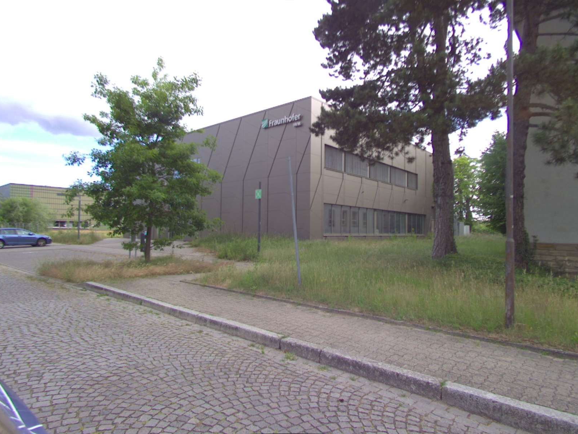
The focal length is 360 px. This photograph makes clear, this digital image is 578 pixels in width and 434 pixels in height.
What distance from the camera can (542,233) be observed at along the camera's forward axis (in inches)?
599

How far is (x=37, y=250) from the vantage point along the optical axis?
24.5 m

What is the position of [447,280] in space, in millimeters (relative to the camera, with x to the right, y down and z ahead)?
(3488, 1358, 7884)

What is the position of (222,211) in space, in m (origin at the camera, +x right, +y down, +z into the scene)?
(-5.45, -0.48, 29.61)

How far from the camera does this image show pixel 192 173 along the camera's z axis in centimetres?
1267

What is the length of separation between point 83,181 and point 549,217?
709 inches

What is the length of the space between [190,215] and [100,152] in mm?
3711

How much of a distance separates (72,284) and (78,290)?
116 centimetres

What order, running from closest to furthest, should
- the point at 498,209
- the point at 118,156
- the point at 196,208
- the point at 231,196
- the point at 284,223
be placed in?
the point at 118,156
the point at 196,208
the point at 284,223
the point at 231,196
the point at 498,209

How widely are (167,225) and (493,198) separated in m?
44.6

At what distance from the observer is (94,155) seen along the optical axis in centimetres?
1154

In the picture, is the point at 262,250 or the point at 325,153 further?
the point at 325,153

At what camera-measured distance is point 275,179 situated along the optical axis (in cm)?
2589

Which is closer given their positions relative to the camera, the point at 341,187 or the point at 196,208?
the point at 196,208

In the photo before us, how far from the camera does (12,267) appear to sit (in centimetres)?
1490

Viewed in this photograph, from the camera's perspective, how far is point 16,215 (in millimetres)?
65377

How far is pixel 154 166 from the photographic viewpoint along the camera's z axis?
1225cm

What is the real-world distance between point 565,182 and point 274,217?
1670cm

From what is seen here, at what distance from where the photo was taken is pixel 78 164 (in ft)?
38.1

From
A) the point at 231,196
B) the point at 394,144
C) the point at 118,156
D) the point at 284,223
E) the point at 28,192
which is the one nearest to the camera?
the point at 394,144

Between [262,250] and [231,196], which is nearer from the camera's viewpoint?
[262,250]

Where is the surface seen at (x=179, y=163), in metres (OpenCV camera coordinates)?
(-4.01, -1.92, 13.25)

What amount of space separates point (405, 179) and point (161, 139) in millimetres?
27159
